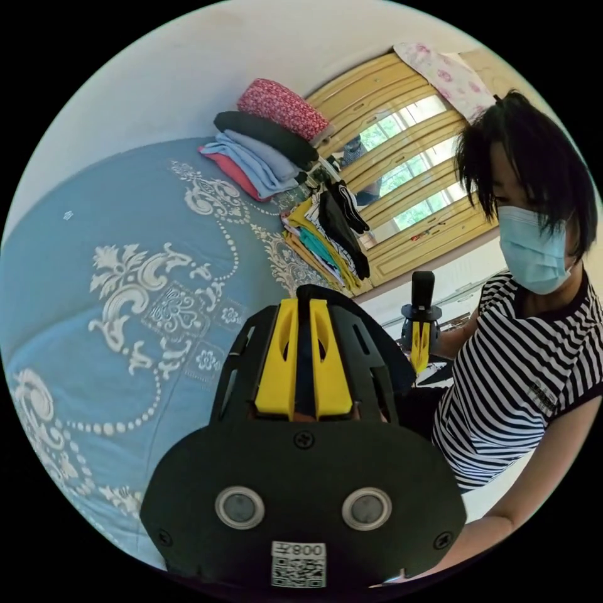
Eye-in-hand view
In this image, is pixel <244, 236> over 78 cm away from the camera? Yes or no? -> No.
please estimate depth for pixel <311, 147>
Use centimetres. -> 51.5 cm.
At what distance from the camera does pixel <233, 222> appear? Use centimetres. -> 51.6 cm.
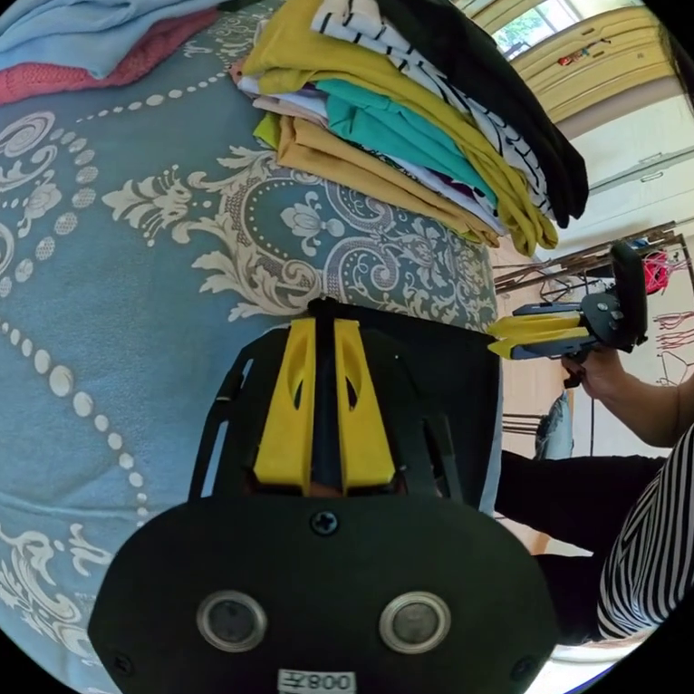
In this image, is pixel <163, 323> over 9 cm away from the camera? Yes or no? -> Yes.
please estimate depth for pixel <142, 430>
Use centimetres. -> 15.1 cm.
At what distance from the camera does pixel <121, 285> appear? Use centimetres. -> 14.7 cm.
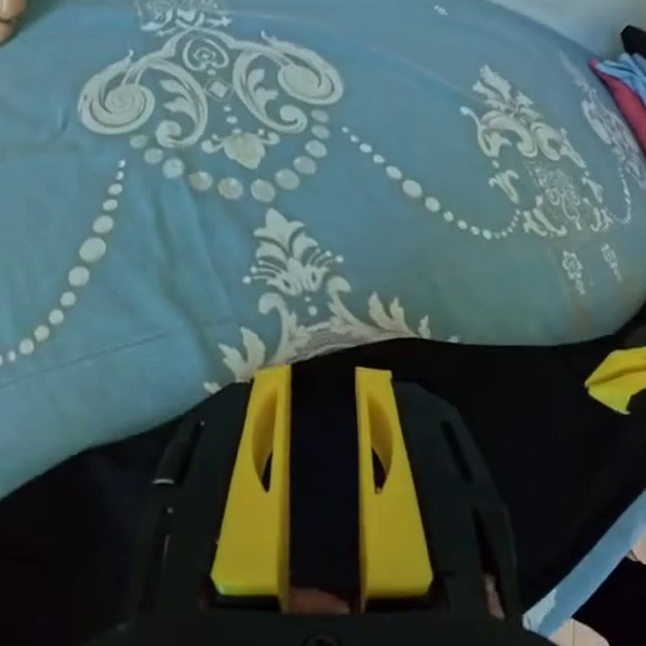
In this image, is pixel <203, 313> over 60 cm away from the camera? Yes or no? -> No.
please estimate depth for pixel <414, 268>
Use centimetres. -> 31.0 cm.
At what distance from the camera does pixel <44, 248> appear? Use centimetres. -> 22.2 cm.
